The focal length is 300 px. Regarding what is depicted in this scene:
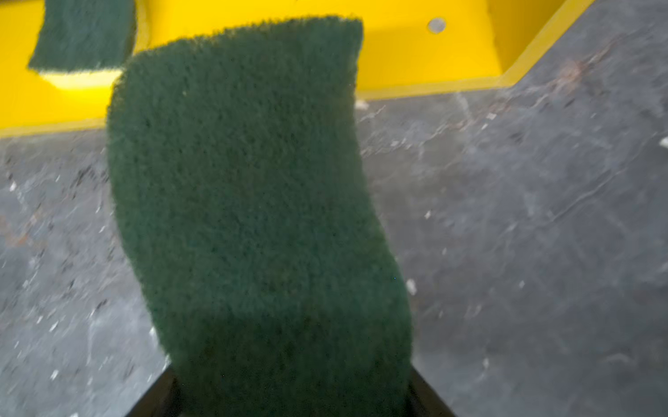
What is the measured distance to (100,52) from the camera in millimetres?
164

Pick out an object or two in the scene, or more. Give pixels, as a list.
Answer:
- held scourer (253,185)

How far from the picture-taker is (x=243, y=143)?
60 millimetres

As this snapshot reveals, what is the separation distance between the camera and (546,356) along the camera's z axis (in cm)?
16.5

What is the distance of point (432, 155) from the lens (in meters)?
0.185

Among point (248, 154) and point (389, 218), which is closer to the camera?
point (248, 154)

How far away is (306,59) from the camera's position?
0.063 m

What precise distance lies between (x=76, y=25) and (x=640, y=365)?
13.90 inches

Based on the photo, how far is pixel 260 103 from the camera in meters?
0.061

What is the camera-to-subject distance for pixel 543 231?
0.578 feet

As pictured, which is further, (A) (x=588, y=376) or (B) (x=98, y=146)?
(B) (x=98, y=146)

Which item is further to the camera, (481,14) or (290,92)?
(481,14)

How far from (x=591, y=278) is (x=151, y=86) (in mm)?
209

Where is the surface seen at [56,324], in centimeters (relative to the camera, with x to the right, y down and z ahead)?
(-17.3, 6.8, 16.8)

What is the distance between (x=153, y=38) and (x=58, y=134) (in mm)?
97

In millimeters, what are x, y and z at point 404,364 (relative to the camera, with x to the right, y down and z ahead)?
(14, 31, 68)

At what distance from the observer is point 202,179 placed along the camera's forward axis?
59 millimetres

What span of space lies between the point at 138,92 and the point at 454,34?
0.187m
